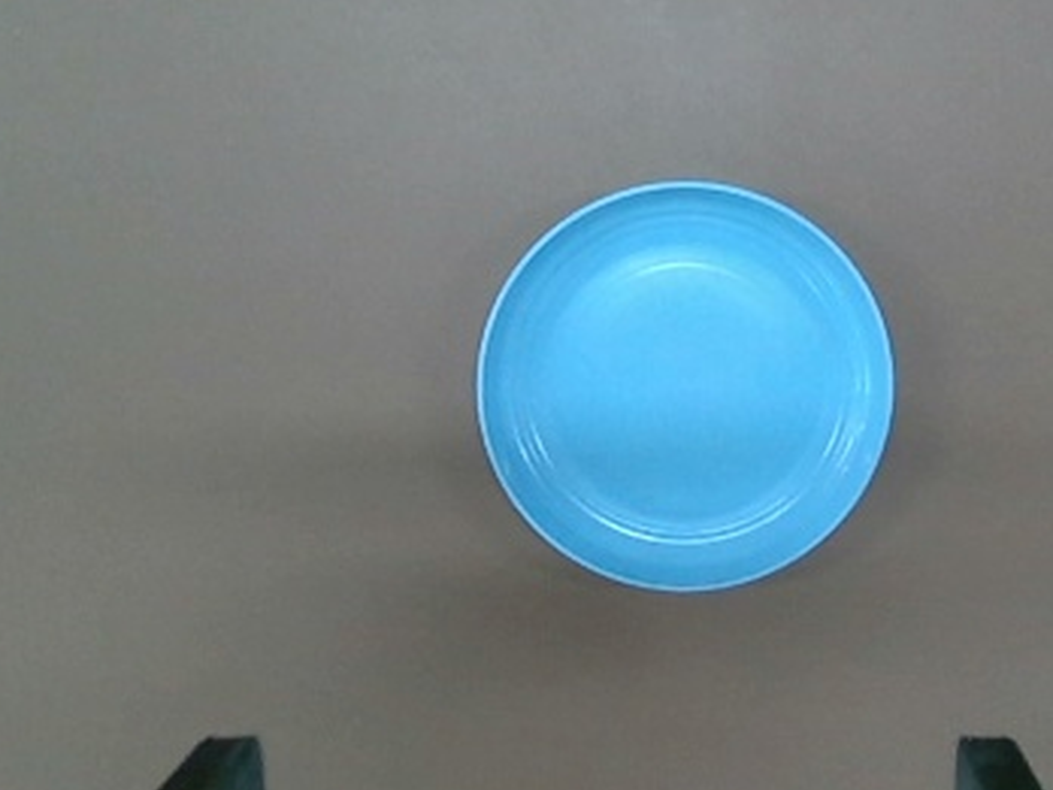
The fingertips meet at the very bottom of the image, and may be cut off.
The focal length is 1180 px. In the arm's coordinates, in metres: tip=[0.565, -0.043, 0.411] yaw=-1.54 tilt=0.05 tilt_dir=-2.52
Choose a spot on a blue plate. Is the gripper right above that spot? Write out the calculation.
Blue plate: pixel (688, 352)
Spot straight below the gripper: (641, 334)
Error right in the picture ≈ 0.023 m
Error up in the picture ≈ -0.009 m
Picture right, in the arm's axes = (cos(yaw), sin(yaw)) = (cos(-1.54), sin(-1.54)) = (0.031, -1.000)
Picture up, in the arm's axes = (-sin(yaw), cos(yaw)) = (1.000, 0.031)
Move = error right * picture right + error up * picture up = 0.023 * (0.031, -1.000) + (-0.009) * (1.000, 0.031) = (-0.008, -0.023) m
Goal = tip + move = (0.565, -0.043) + (-0.008, -0.023) = (0.557, -0.066) m
Distance to move = sqrt((-0.008)^2 + (-0.023)^2) = 0.024 m
Lined up (within 0.02 m)? 0.024 >= 0.02, so no
